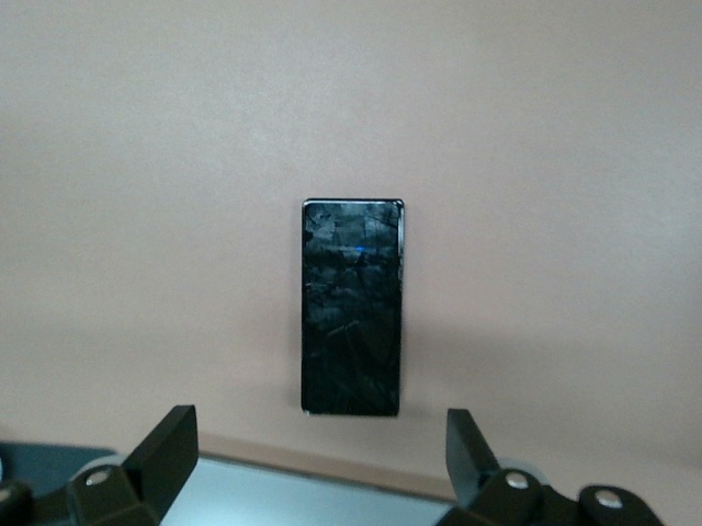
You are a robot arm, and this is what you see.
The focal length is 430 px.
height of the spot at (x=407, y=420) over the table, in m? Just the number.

0.000

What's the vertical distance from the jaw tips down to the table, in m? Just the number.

0.149

